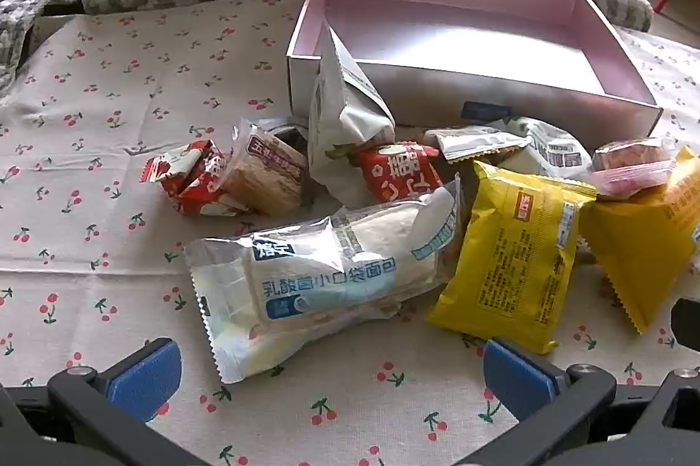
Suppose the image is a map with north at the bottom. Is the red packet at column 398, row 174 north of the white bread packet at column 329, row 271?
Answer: no
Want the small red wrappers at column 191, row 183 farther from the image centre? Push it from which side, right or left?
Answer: right
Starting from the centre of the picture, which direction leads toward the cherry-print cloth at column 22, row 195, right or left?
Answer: left
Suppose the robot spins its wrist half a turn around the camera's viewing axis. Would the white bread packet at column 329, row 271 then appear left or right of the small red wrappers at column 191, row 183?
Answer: left
